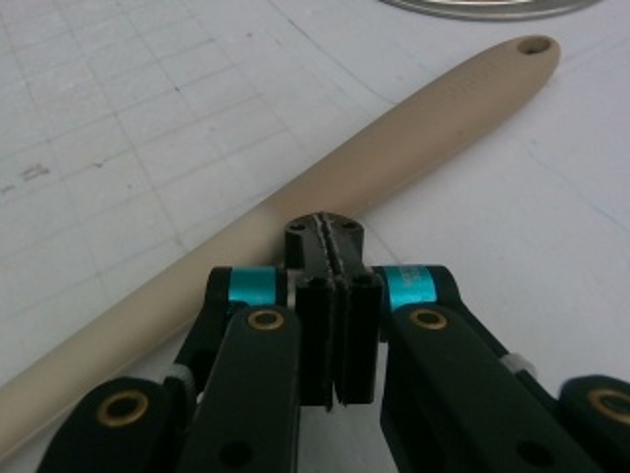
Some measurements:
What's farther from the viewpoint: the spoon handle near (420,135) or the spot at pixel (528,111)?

the spot at pixel (528,111)

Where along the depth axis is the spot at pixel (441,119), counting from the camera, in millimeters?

118 millimeters

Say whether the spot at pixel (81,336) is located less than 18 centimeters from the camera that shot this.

yep

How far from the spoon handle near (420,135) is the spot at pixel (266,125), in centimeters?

5.2 centimeters

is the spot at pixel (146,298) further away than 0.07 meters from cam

yep

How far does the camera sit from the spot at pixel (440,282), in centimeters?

7.6 centimeters

